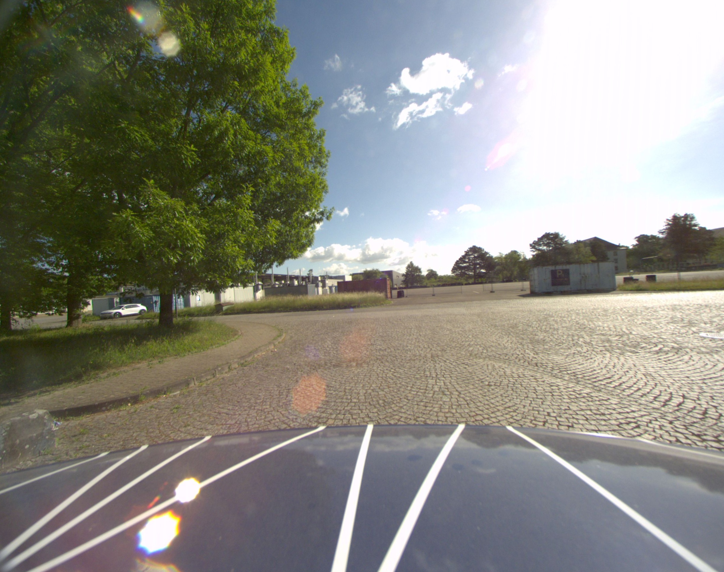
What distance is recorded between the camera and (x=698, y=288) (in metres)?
18.7

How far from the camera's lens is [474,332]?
8.93 meters

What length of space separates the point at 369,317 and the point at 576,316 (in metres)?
9.59

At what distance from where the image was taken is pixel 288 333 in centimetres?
1178

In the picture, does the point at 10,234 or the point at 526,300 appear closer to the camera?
the point at 10,234

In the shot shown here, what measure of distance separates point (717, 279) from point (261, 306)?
4084 cm

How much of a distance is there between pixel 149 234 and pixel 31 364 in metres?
5.12

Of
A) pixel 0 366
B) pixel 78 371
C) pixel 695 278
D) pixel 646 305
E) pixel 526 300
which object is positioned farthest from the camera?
pixel 695 278

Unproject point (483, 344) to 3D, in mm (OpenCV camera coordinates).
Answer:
(3288, 1584, 7180)

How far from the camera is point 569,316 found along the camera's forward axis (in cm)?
1097

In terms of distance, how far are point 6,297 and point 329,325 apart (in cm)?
1203

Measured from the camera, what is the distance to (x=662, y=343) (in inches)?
236

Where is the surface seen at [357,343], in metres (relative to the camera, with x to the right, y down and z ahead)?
(-0.12, 1.81, 8.46)

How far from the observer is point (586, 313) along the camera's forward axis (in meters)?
11.4

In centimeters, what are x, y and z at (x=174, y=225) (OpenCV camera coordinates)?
(-377, -121, 559)

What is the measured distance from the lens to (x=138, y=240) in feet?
15.9

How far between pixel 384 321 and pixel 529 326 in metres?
6.51

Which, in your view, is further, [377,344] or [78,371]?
[377,344]

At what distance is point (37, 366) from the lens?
20.4 feet

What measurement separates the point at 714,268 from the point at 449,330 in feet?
361

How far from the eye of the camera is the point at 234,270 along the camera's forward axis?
21.1 feet

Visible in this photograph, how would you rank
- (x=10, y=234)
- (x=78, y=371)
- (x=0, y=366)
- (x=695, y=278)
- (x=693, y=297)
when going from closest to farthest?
(x=78, y=371), (x=0, y=366), (x=10, y=234), (x=693, y=297), (x=695, y=278)

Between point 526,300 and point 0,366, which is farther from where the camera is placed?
point 526,300
